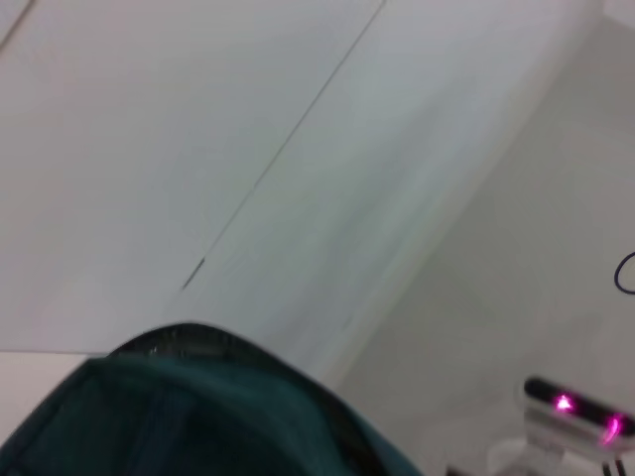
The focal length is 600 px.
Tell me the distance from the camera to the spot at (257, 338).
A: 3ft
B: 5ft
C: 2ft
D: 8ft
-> A
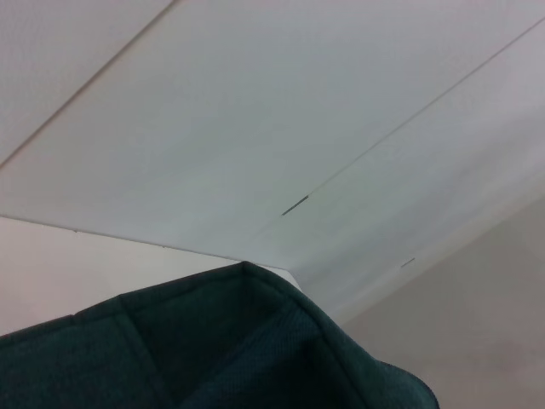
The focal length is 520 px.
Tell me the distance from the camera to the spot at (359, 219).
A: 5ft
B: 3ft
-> B
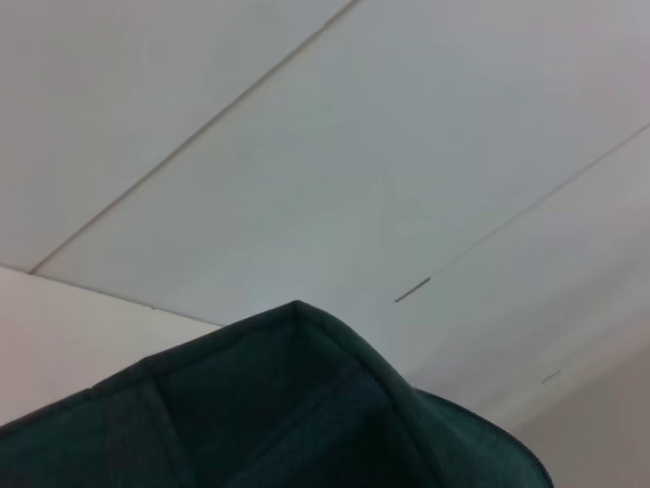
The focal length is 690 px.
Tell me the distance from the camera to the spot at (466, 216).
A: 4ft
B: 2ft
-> B
